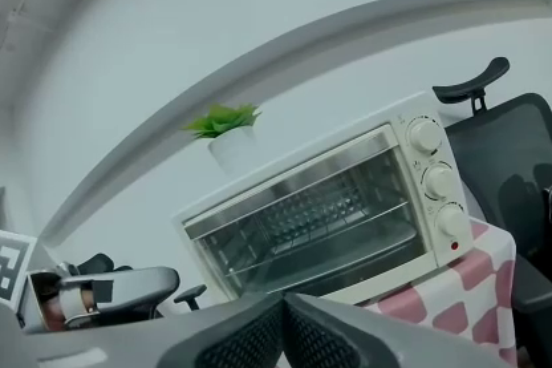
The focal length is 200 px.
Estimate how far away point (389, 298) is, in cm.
27.9
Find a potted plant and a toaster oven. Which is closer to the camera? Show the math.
Potted plant: at (228, 130), depth ≈ 37.0 cm
Toaster oven: at (361, 211), depth ≈ 47.5 cm
Comparison: 37.0 < 47.5
Closer: potted plant
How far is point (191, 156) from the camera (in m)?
0.972
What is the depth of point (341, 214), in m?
0.496
